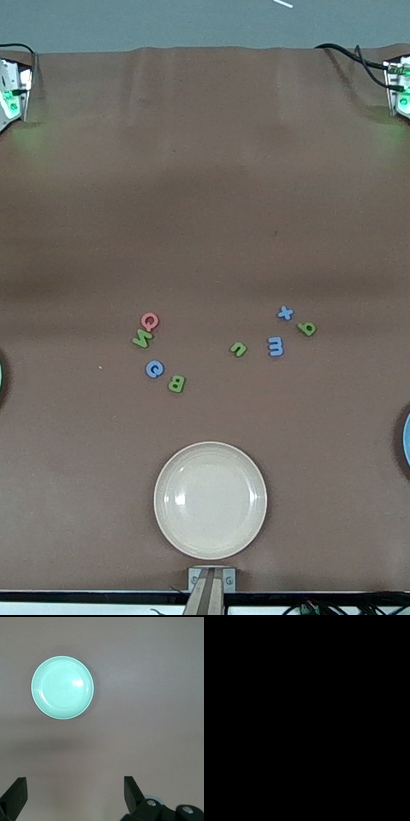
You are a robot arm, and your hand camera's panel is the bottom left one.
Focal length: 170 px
Alignment to the mint green plate located at (62, 687), two components please: lateral and vertical.
0.064 meters left / 0.120 meters up
How far forward until the jaws are level with the mint green plate located at (62, 687)?
0.394 meters
